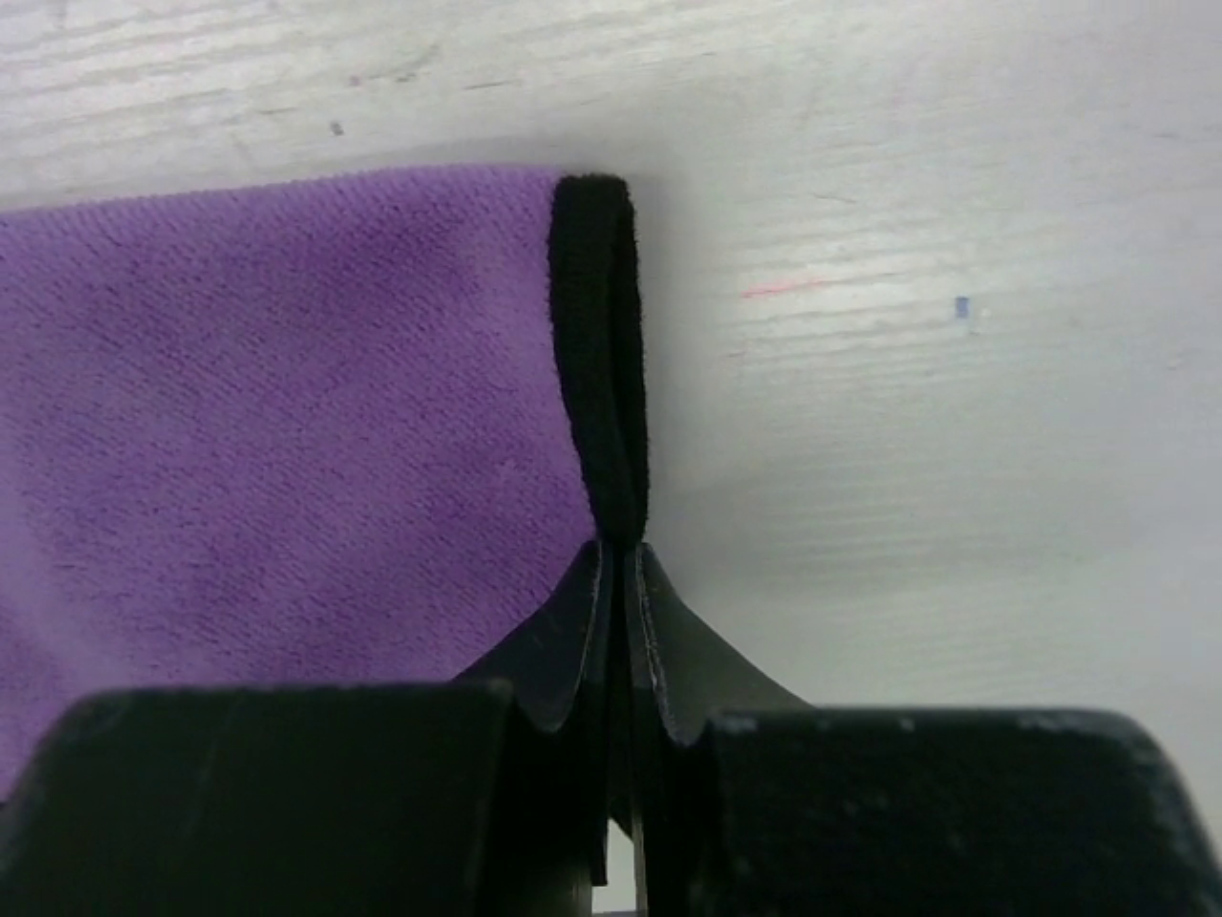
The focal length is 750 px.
Q: what length is the black hem
Answer in centimetres. No need to be exact.
A: ~6 centimetres
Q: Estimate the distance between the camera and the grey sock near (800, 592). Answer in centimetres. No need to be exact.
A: not found
Q: Locate the purple towel with one point.
A: (289, 383)
Q: Can you see the white table? Return a boolean.
A: true
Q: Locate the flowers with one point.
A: not in frame
